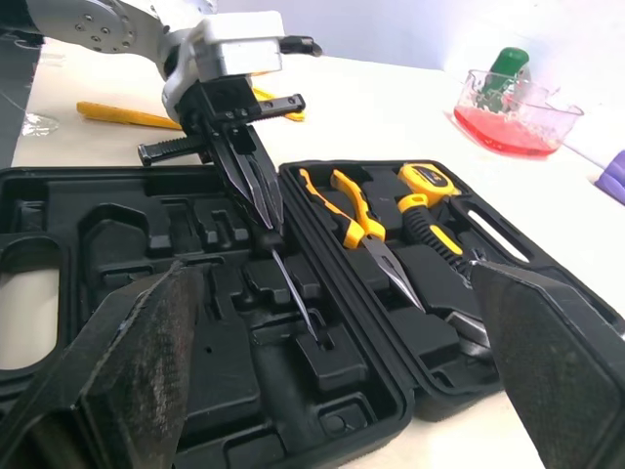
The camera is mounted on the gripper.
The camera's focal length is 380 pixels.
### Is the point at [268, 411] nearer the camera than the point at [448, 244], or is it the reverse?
point at [268, 411]

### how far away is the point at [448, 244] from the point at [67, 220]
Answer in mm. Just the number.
257

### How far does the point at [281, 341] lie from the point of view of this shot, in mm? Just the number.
213

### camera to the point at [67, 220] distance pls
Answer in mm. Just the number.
234

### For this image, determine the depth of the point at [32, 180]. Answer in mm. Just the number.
253

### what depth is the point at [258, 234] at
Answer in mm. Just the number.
261

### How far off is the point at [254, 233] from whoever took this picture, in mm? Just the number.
263

